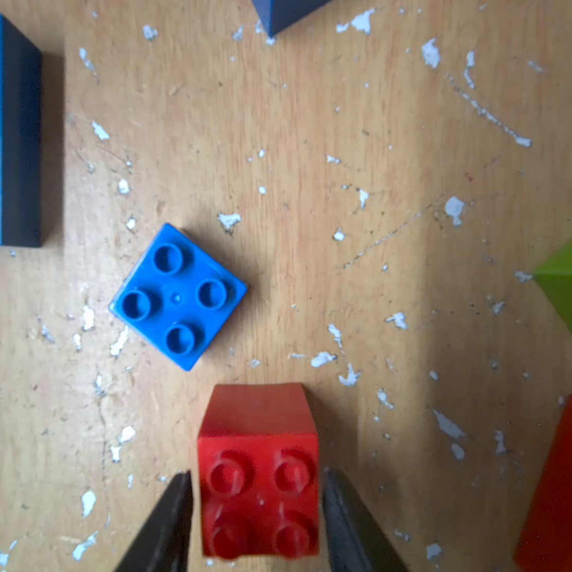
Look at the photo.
Question: How far should the jaws open to grab the blue square brick at x=179, y=295? [inches] Just the number.
Answer: 1.2

Question: Next, the distance between the blue square brick at x=179, y=295 and the red square lego brick at x=258, y=434. [inches] Just the number.
Answer: 1.7

Question: Work out how far the red square lego brick at x=258, y=434 is from the camera's viewpoint. [inches] Just the number.
Answer: 3.5

